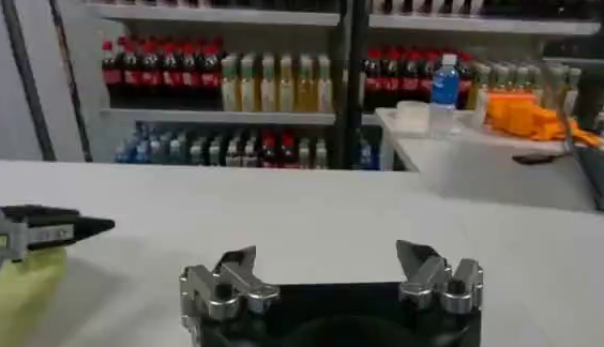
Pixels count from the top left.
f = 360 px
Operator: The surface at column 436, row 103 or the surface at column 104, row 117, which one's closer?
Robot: The surface at column 436, row 103 is closer.
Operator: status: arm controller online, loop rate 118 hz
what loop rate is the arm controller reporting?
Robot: it's reporting a loop rate of 118 hz.
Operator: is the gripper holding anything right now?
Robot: no, its jaws are open with nothing between them.
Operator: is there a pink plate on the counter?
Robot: no, there isn't one
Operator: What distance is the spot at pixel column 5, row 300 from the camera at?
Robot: Around 333 mm.
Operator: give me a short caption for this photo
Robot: robot gripper over a white counter near shelves of drinks
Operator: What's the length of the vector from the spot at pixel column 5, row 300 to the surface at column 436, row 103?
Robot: Close to 854 mm.
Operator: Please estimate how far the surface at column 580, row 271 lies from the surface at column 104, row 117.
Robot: ~1499 mm
